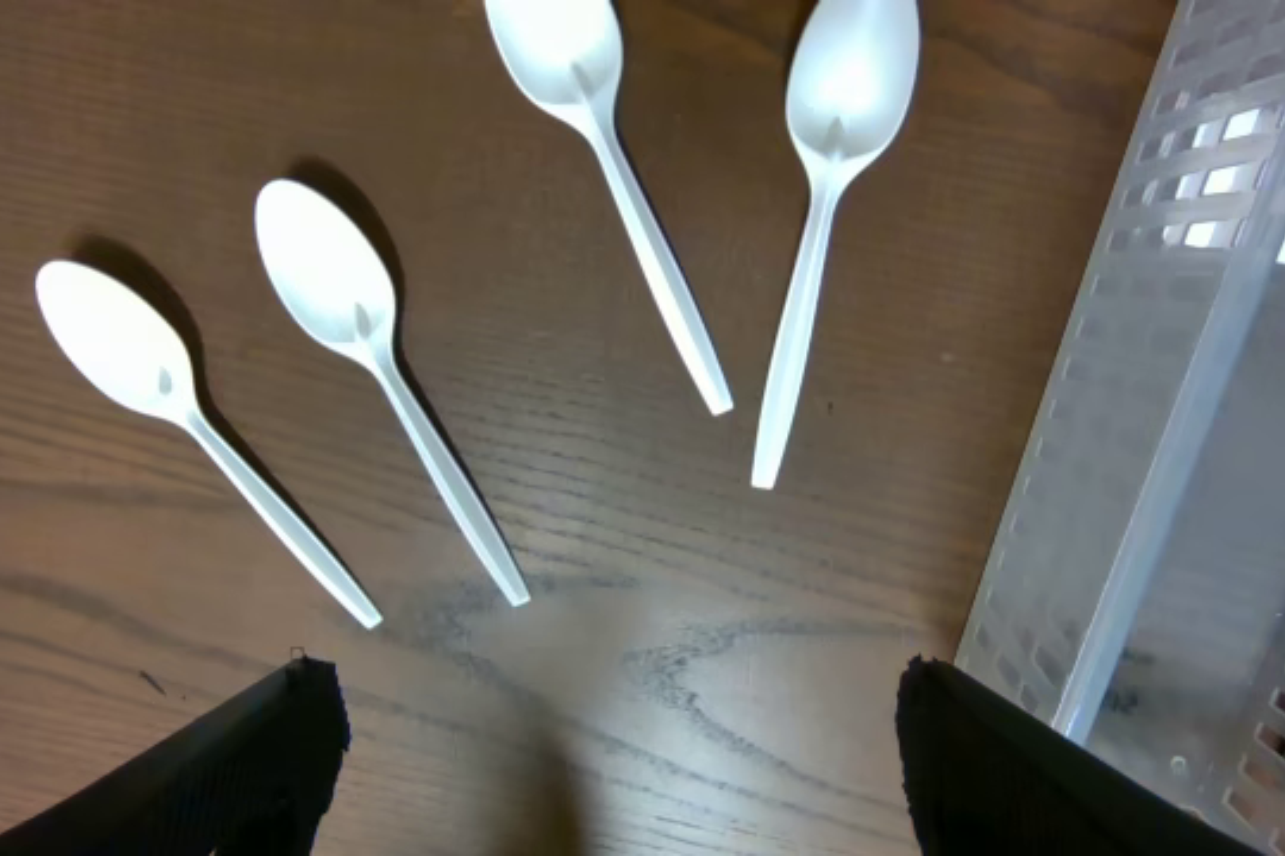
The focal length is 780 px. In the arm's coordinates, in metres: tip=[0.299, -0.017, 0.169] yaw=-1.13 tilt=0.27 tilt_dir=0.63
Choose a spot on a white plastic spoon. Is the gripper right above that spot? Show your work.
White plastic spoon: pixel (120, 343)
Going straight down, the gripper lands at: (634, 428)
Error right in the picture ~ -0.180 m
Error up in the picture ~ 0.027 m
Picture right, in the arm's axes = (cos(yaw), sin(yaw)) = (cos(-1.13), sin(-1.13)) = (0.427, -0.904)
Picture up, in the arm's axes = (-sin(yaw), cos(yaw)) = (0.904, 0.427)
Move = error right * picture right + error up * picture up = -0.180 * (0.427, -0.904) + 0.027 * (0.904, 0.427) = (-0.052, 0.174) m
Target = tip + move = (0.299, -0.017) + (-0.052, 0.174) = (0.247, 0.157) m
Length of the move = sqrt((-0.052)**2 + 0.174**2) = 0.182 m
Lined up (within 0.02 m)? 0.182 >= 0.02, so no
